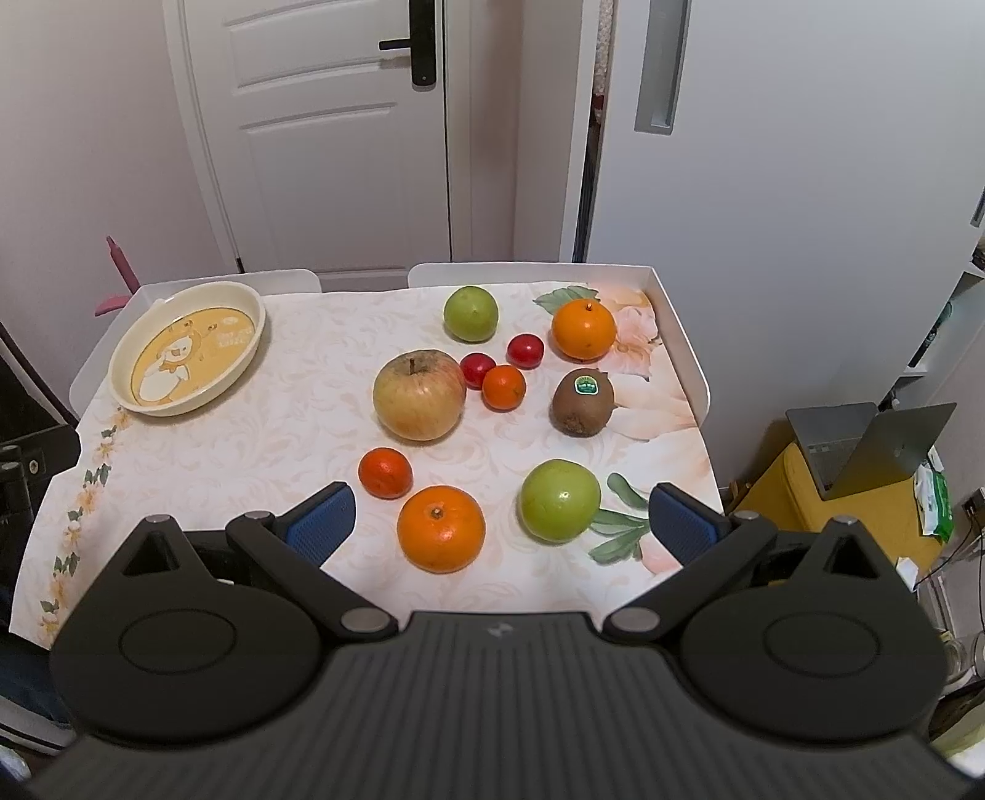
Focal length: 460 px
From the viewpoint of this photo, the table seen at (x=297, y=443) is 14.2in away.
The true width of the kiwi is 1.9in.
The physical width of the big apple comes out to 2.8in.
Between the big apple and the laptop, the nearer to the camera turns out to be the big apple.
